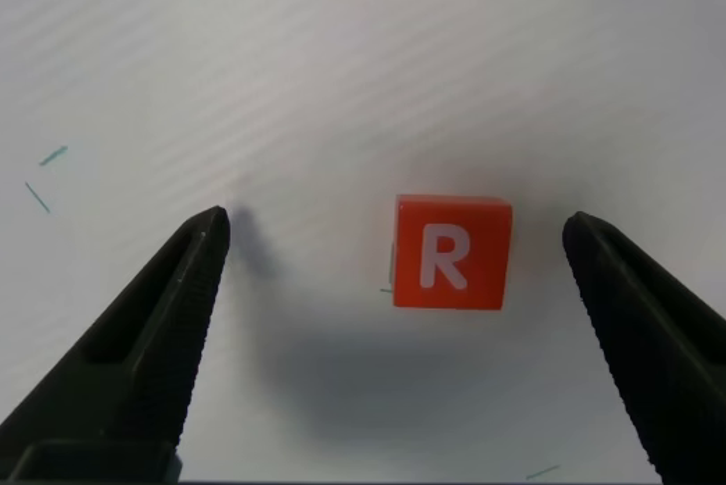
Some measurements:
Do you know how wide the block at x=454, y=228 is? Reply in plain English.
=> Something like 2.8 centimeters.
